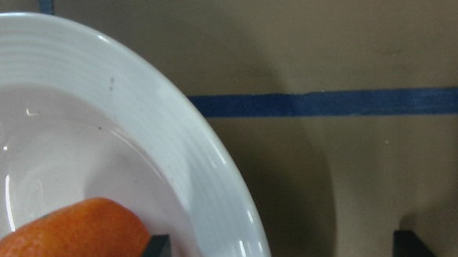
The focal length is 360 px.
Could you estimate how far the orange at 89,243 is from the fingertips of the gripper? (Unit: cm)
7.7
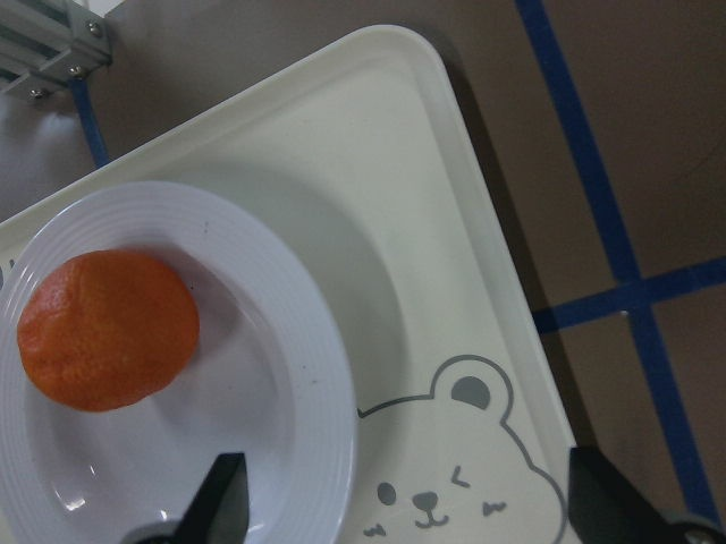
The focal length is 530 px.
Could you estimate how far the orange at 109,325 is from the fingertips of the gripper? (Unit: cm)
13.3
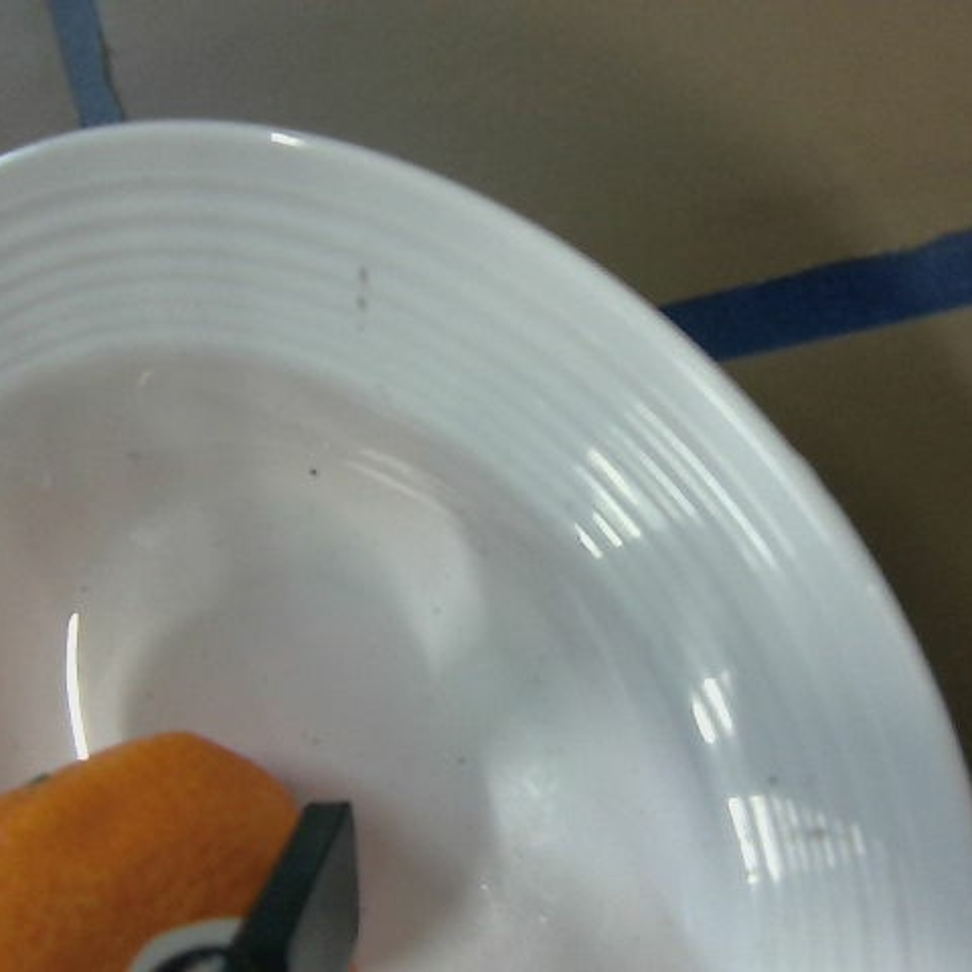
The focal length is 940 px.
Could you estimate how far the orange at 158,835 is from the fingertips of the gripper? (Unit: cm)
7.2
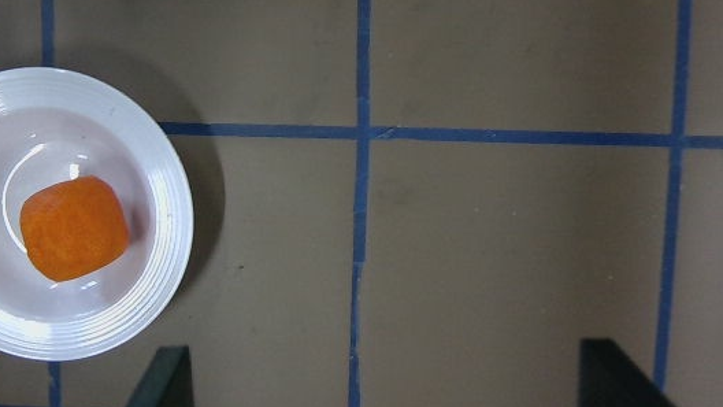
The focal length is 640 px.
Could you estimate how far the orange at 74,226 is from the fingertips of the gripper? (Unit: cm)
33.7
